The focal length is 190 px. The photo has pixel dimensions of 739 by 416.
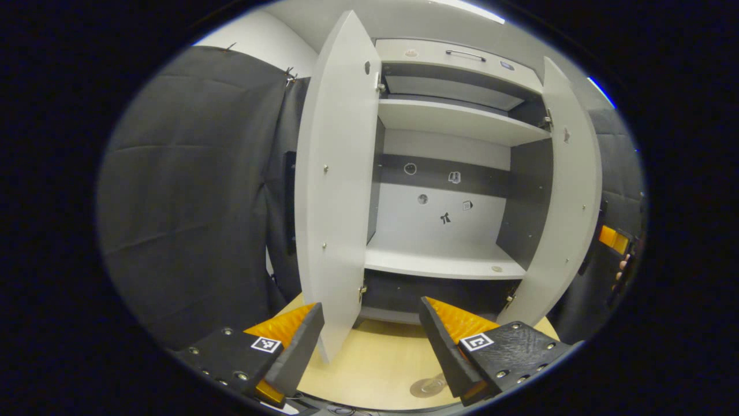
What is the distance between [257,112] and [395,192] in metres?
0.866

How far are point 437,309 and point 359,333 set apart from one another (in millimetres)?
598

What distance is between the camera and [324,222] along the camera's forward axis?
214 millimetres

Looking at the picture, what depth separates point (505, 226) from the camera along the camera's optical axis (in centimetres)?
57.6

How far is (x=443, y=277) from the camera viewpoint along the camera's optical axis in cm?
42.2

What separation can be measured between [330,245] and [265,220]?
31.97 inches

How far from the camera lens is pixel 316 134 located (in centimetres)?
16.5

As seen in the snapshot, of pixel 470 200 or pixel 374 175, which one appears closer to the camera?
pixel 374 175

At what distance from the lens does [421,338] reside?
1.668 feet

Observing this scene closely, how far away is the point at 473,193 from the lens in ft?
2.068

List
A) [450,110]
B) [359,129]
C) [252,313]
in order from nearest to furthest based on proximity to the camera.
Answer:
[359,129] < [450,110] < [252,313]

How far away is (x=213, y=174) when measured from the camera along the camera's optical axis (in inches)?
22.32

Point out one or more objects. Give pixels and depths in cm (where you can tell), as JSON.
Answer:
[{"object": "matching pale grey panel", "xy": [568, 197]}, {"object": "tall pale grey panel", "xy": [335, 190], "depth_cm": 22.9}, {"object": "pale grey cabinet", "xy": [456, 123], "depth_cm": 46.0}, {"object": "white shelves", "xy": [445, 260], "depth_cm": 49.9}, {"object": "light wooden tabletop", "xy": [375, 358]}]

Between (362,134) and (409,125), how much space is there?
0.355 m

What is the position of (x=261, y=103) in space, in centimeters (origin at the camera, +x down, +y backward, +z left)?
(-67.0, -72.2, 59.0)

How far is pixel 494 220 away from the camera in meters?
0.625

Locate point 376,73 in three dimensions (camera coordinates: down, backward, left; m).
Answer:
(-0.367, -0.320, -0.018)

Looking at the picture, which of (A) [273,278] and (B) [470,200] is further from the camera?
(A) [273,278]
